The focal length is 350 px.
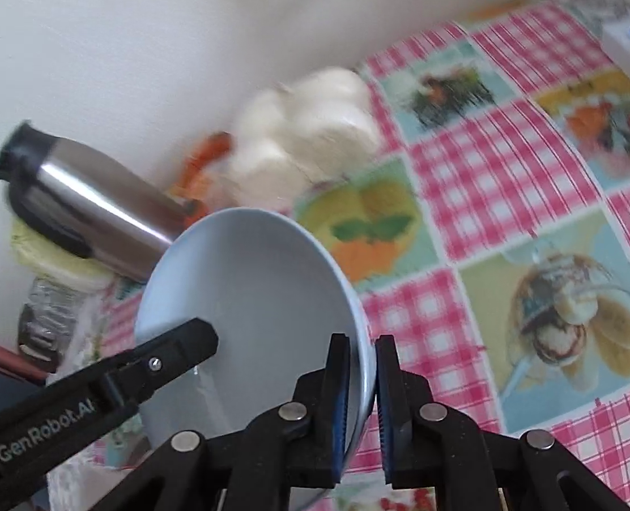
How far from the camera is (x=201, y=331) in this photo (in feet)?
0.487

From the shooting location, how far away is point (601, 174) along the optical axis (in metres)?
0.183

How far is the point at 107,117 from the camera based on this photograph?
17.33 inches

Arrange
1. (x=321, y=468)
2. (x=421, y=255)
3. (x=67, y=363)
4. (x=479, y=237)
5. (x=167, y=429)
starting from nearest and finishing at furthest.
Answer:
(x=321, y=468), (x=167, y=429), (x=479, y=237), (x=421, y=255), (x=67, y=363)

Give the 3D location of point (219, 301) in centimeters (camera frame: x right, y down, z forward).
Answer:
(-4.4, 2.1, 15.6)

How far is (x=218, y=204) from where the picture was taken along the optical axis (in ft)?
1.212

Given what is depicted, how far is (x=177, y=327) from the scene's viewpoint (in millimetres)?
140

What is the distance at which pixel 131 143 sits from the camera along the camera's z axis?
49.1 cm

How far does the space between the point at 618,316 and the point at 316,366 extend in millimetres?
183

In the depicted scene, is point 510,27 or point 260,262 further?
point 510,27

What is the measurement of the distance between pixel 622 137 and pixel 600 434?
8.61 inches

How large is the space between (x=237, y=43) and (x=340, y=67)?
0.484ft

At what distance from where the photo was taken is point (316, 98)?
283 millimetres

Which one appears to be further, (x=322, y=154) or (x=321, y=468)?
(x=322, y=154)

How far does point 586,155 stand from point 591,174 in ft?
0.058

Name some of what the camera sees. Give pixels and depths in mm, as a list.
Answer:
- checked tablecloth [515, 171]: 224 mm

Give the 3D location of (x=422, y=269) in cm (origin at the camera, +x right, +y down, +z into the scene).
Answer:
(7.6, 1.0, 23.9)

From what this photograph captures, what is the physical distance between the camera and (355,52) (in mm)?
417
